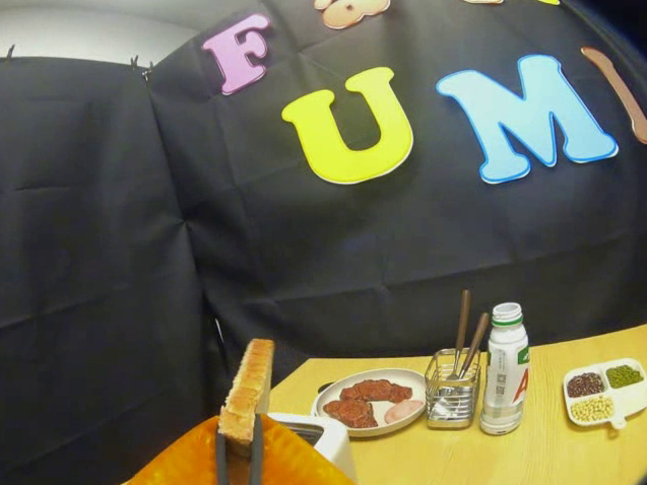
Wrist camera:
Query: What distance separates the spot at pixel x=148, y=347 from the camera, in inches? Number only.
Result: 31.9
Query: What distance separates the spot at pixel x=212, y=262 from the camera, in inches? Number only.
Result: 41.9
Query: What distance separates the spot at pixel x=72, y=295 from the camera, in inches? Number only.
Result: 25.9
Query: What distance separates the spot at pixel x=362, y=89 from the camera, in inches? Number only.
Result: 31.9
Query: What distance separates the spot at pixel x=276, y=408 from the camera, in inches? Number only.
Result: 22.3
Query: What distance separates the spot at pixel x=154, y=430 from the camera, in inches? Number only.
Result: 28.3
